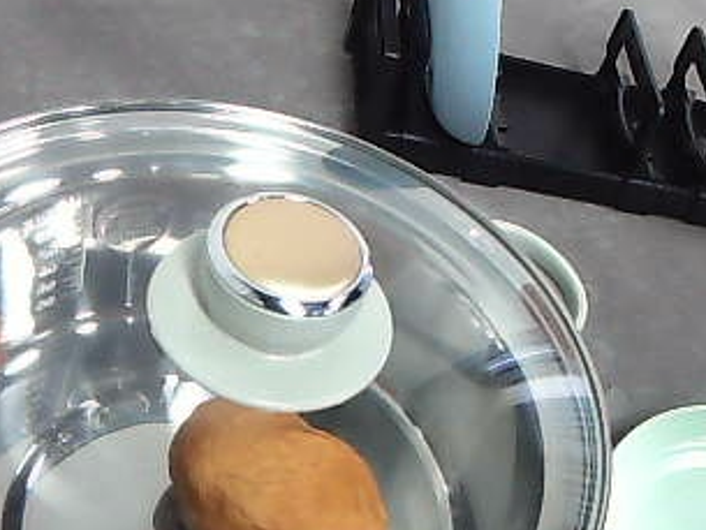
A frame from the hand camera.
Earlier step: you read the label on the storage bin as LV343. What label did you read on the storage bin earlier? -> LV343
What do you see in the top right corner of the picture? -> A black slotted rack
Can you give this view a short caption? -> Brown lump under a glass lid
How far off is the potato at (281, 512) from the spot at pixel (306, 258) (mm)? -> About 99 millimeters
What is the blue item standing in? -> A black rack
